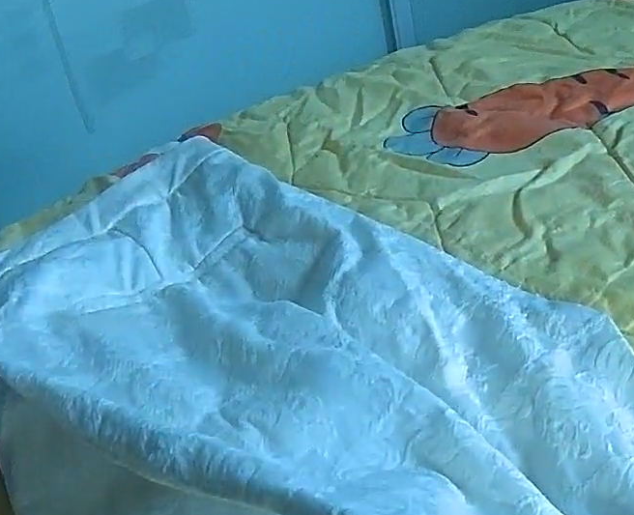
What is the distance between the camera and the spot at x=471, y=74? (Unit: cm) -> 56.1 cm
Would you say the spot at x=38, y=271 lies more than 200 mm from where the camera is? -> Yes
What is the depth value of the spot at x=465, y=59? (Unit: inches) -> 23.3 in
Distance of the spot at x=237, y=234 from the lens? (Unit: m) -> 0.399 m
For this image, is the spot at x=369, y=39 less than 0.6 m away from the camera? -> No
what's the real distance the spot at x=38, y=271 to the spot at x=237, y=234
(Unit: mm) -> 113 mm
